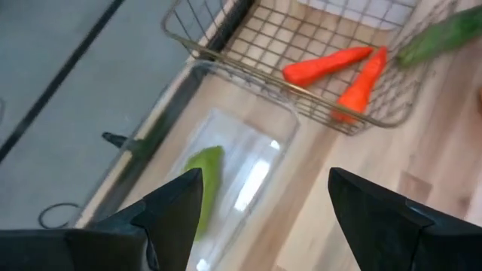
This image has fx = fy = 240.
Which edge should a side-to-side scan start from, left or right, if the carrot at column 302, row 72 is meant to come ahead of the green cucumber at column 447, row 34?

left

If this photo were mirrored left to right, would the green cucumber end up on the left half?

yes

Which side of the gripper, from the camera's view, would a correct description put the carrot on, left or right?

right

